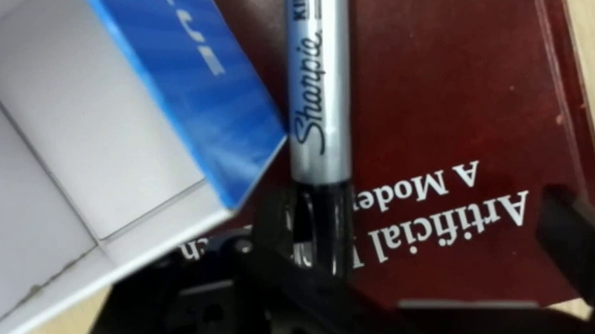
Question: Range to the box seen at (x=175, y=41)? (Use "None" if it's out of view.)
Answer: 10.8 cm.

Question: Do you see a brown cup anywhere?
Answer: No.

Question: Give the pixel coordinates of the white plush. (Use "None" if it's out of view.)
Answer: None

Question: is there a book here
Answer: Yes.

